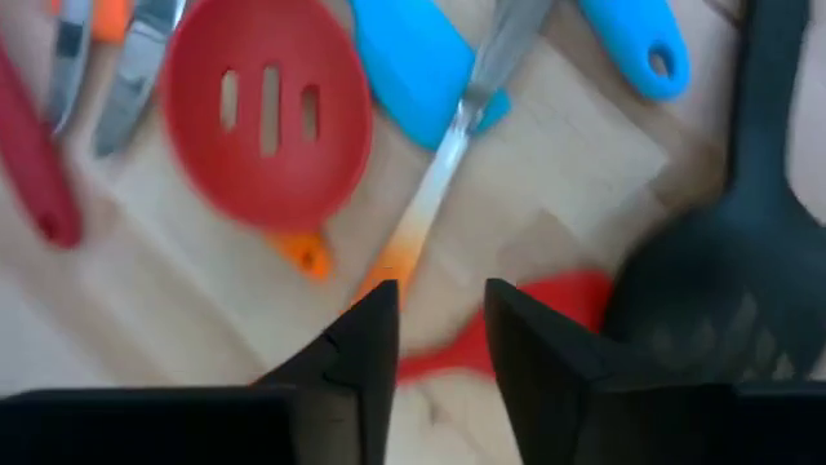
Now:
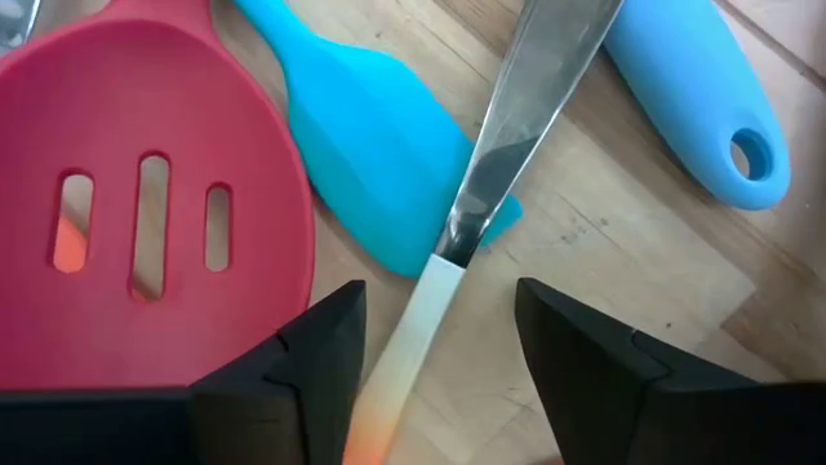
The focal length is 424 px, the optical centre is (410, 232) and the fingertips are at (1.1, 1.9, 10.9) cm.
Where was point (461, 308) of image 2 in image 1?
[466, 175]
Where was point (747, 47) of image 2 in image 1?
out of view
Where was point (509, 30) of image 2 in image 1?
out of view
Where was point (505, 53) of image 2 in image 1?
out of view
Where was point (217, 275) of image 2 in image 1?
[309, 144]
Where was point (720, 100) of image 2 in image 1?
[640, 20]
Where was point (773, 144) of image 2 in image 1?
[677, 52]
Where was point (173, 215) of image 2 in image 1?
[283, 103]
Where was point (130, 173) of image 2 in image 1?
[258, 74]
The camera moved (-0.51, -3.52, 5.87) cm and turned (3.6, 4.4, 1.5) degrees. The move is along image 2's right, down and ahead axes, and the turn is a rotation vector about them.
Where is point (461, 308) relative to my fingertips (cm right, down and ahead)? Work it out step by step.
In image 1: (466, 175)
Lens distortion: small
With the camera's turn undone = (466, 175) rotated by (-3.6, -4.4, -1.5) degrees = (432, 201)
Disparity in y = 201 − 308 = -107 px
Pixels from centre = 201 − 232 = -31 px
Depth = (focal length × move down − pixels from centre × move ahead) / disparity = (424 × (-3.52) − (-31) × 5.87) / (-107) = (-1492.48 − (-181.97)) / (-107) = -1310.51 / (-107) = 12.2 cm
Right of the camera = (x − centre x) × depth / focal length = (461 − 410) × 12.2 / 424 = 1.5 cm
Down from the camera = (y − centre y) × depth / focal length = (308 − 232) × 12.2 / 424 = 2.2 cm
Offset = (right, down, depth) − fingertips = (1.5, 2.2, 12.2) − (1.1, 1.9, 10.9) = (0.4, 0.3, 1.3) cm
Between the fingers? maybe
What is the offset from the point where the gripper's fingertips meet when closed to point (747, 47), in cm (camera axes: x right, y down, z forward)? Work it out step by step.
In image 1: out of view, so can't triangulate
Depth by eye ≈ 10.5 cm
Right of the camera ≈ 8.5 cm
Down from the camera ≈ -4.7 cm
Offset = (right, down, depth) − fingertips = (8.5, -4.7, 10.5) − (1.1, 1.9, 10.9) = (7.4, -6.6, -0.4) cm
Between the fingers? no
